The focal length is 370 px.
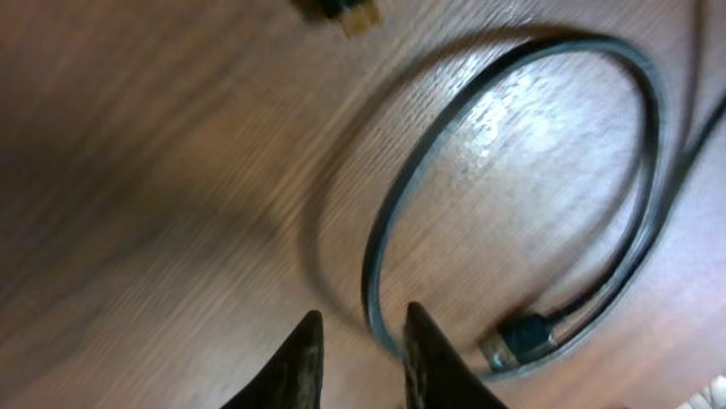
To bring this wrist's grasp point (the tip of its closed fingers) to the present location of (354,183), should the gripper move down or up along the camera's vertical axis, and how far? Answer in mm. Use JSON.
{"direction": "up", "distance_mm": 41}

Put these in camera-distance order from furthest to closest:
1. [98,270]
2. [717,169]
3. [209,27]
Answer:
[717,169], [98,270], [209,27]

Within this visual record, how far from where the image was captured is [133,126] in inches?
3.85

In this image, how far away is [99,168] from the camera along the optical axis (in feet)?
0.329

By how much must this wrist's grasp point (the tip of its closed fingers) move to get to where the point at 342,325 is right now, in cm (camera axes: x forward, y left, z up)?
(5.6, 0.7, -1.5)

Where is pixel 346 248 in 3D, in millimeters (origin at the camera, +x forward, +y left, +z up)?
(134, 5, -16)

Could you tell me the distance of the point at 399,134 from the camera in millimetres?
119

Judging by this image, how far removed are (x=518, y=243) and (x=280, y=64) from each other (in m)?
0.118

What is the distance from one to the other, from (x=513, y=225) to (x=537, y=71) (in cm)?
6.0

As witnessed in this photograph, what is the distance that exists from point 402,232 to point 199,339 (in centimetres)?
8.5

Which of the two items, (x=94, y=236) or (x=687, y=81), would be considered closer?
(x=94, y=236)

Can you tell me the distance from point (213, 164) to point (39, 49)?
0.152ft

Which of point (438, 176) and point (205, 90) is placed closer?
point (205, 90)

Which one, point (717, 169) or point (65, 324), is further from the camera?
point (717, 169)

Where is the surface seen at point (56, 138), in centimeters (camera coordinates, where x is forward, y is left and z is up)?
(9.5, 7.9, 1.7)

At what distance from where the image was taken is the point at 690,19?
128mm

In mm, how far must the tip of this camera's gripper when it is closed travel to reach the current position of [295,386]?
30

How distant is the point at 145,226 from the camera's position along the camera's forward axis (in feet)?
0.365

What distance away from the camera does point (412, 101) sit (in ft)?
0.377

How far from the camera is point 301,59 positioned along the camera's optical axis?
0.101m

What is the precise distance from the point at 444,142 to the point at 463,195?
0.078ft

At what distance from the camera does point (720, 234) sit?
19.2 cm

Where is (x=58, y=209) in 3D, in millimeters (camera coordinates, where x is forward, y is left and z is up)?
(102, 85, -2)

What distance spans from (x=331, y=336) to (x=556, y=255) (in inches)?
4.17

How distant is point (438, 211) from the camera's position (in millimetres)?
137

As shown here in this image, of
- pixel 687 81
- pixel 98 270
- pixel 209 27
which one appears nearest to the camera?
pixel 209 27

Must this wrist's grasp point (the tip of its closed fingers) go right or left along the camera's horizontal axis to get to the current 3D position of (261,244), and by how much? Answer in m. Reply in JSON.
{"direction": "left", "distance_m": 0.033}
